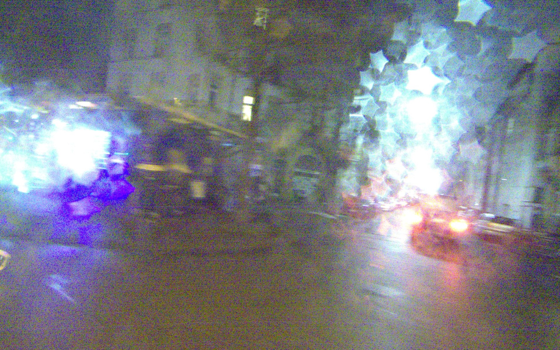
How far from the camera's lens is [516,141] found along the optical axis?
28951mm

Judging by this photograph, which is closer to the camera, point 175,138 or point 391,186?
point 175,138

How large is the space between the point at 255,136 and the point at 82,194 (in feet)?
17.5

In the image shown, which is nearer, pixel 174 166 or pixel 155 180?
pixel 155 180

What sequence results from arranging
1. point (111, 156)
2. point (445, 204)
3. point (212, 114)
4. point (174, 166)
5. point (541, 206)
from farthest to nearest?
point (541, 206) > point (212, 114) > point (445, 204) > point (174, 166) > point (111, 156)

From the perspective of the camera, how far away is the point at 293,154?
24303mm

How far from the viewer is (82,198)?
8381 millimetres

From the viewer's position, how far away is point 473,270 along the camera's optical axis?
751cm

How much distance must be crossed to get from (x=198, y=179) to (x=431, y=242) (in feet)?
29.6

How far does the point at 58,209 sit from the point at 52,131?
135 inches

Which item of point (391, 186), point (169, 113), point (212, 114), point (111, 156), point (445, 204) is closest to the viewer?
point (169, 113)

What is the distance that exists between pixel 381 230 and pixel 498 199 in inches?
1144

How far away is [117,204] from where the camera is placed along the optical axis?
300 inches

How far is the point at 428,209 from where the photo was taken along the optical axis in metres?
11.4

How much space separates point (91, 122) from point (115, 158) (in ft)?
4.89

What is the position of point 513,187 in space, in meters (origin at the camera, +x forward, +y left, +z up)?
(28.08, -22.67, -0.41)

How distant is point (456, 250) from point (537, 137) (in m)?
20.1

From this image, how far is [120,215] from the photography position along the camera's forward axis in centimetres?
719

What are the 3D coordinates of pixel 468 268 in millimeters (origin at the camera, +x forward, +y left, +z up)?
(7631, -4971, -2187)

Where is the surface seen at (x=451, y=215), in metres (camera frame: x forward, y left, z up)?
(11.01, -6.52, -1.20)

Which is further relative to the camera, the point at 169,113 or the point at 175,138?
the point at 175,138

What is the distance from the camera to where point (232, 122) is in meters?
21.4

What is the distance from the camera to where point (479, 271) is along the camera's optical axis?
7548 mm
